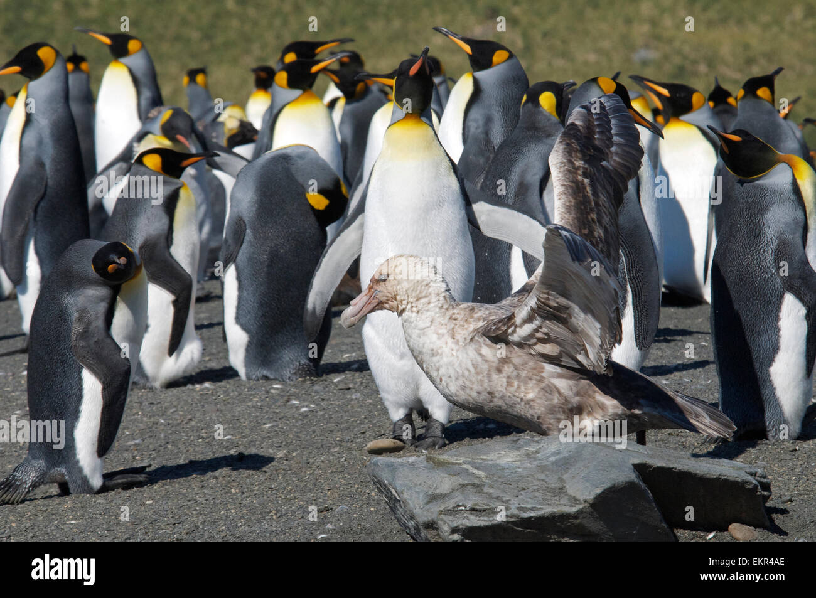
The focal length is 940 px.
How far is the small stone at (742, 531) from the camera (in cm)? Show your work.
Endpoints: (727, 529), (758, 536)
Physical size ≈ 10.0 cm
Size in pixels = √((758 − 727)² + (536 − 529)²) = 32 px
Depth = focal length × physical size ÷ size in pixels = 940 × 10.0 ÷ 32 = 293.8 cm
